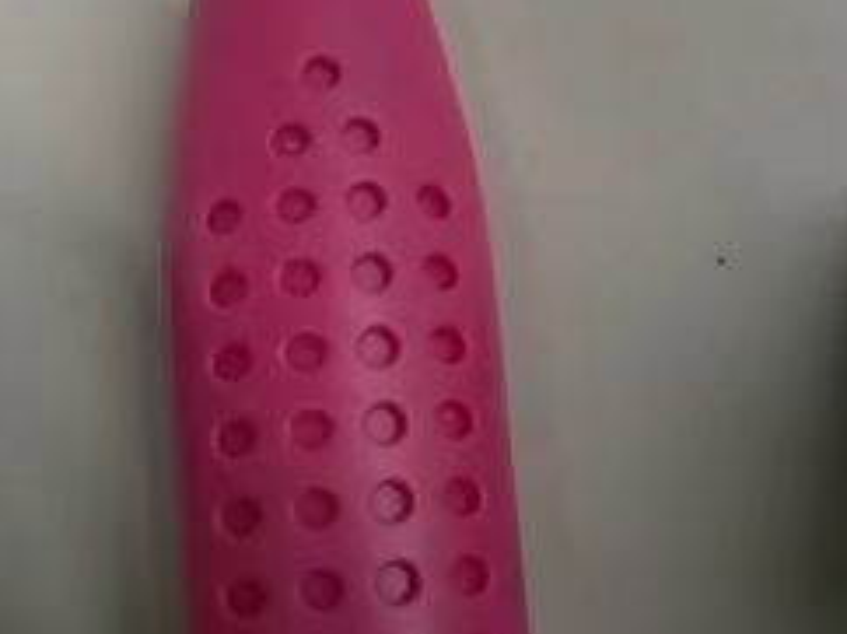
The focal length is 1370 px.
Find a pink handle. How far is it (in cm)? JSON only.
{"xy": [344, 429], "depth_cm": 8.3}
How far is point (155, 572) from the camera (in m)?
0.09
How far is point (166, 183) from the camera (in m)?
0.10
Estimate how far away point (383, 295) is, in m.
0.09
